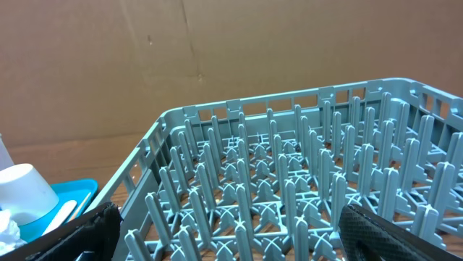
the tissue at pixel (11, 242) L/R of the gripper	Left
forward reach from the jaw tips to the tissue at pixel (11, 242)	6.0 inches
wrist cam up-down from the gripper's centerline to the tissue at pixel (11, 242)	Down: 7.9 inches
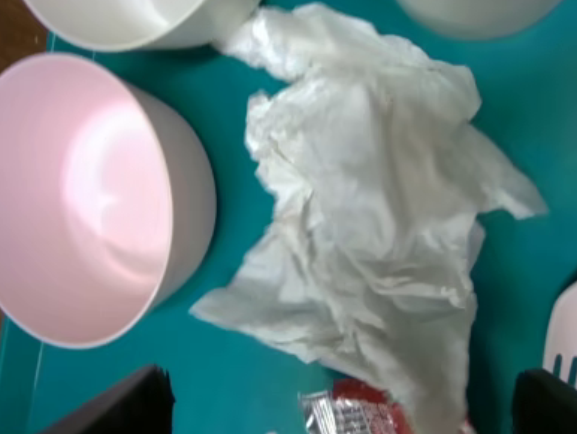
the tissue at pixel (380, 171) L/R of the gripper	Right
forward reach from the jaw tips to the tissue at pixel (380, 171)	2.5 inches
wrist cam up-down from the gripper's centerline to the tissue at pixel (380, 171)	Up: 0.9 inches
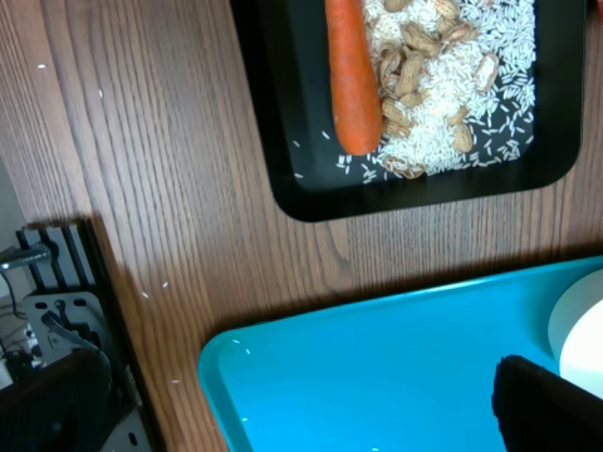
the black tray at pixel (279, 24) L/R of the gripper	Left
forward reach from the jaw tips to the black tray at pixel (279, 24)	8.8 inches
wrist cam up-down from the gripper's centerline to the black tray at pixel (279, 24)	Up: 2.9 inches
